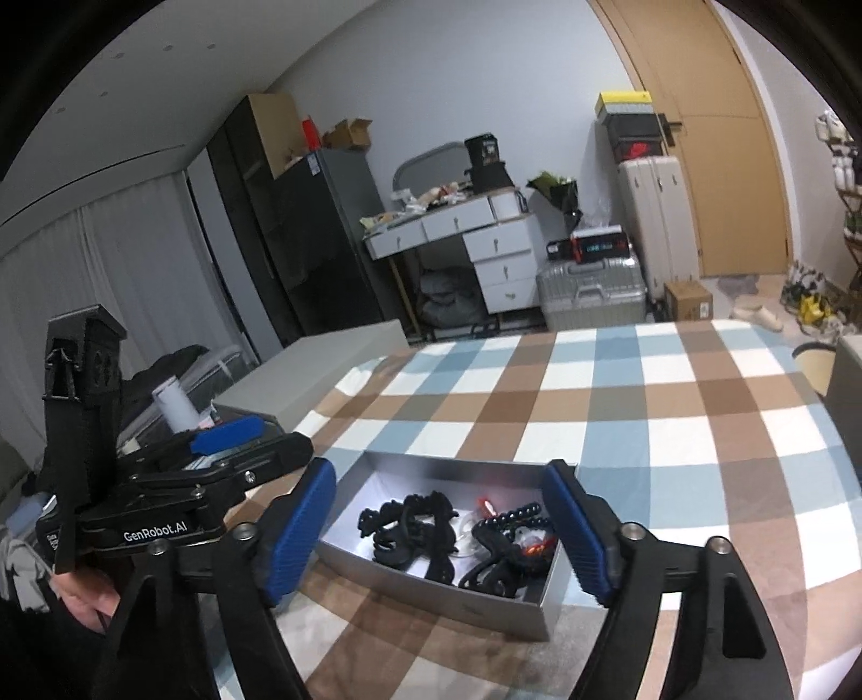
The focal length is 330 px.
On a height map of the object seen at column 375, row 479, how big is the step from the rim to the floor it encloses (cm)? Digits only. 6.2
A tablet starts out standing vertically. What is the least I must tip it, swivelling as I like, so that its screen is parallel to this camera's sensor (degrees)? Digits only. 20
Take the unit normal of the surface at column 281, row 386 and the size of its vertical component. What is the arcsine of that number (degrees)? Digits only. 88
